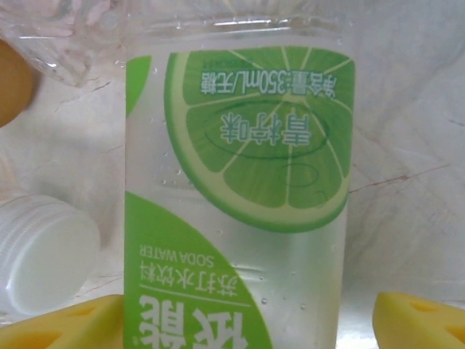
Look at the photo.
Suppose one were moved onto the camera's line of sight to the other, both keeping their distances. Which of the green lime-label bottle near x=234, y=198 or the white cap near x=39, y=254 would do the blocking?
Answer: The green lime-label bottle
When rendering a z-buffer whose values increase with distance from the camera, which has the smaller value, the white cap near x=39, y=254 or the green lime-label bottle near x=234, y=198?
Answer: The green lime-label bottle
After the wrist spins the camera half a turn around its viewing axis, where would the green lime-label bottle near x=234, y=198 be relative to the white cap near x=39, y=254: right or left?
Answer: Left
Which direction should a lid resting on the green lime-label bottle near x=234, y=198 be shifted in the image to cover the white cap near x=39, y=254 instead, right or left?
Answer: Left
